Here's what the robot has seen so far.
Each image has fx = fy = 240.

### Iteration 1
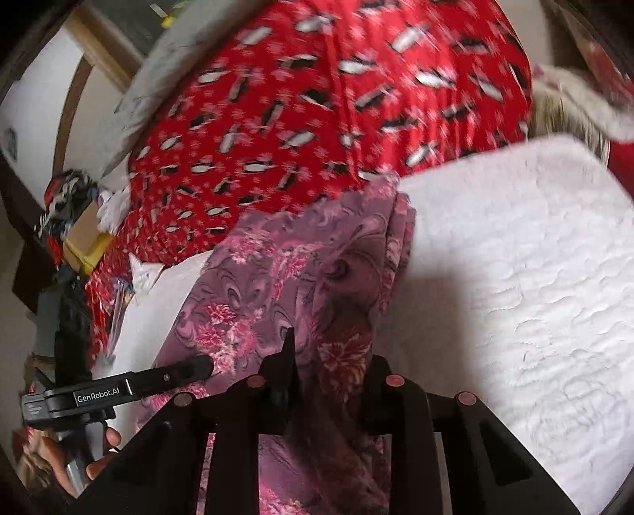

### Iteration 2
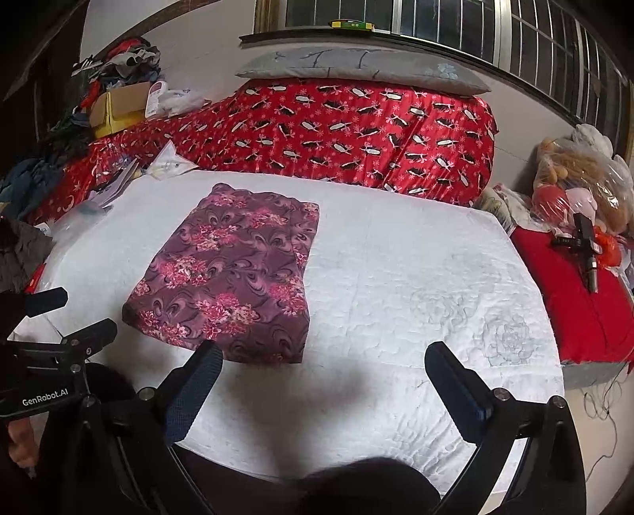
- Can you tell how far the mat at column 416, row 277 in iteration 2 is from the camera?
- The depth is 0.345 meters.
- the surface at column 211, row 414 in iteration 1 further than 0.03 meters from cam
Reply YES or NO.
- YES.
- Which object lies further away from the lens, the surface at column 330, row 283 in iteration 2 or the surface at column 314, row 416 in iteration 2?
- The surface at column 330, row 283 in iteration 2 is more distant.
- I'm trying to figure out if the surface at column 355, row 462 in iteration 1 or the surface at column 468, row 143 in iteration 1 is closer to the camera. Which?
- The surface at column 355, row 462 in iteration 1 sits closer.
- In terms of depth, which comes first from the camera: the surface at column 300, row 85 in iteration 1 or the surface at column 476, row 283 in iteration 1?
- Going with the surface at column 476, row 283 in iteration 1.
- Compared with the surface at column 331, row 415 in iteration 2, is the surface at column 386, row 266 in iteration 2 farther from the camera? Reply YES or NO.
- YES.
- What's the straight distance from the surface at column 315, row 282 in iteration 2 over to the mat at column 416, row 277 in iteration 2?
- Approximately 0.151 meters.
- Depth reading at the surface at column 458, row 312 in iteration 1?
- Its depth is about 0.136 meters.
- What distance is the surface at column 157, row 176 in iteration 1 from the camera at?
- Depth: 0.370 meters.
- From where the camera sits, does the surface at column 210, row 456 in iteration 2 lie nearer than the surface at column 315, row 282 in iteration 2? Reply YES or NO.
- YES.
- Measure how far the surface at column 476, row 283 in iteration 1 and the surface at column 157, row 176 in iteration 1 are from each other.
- 0.517 meters
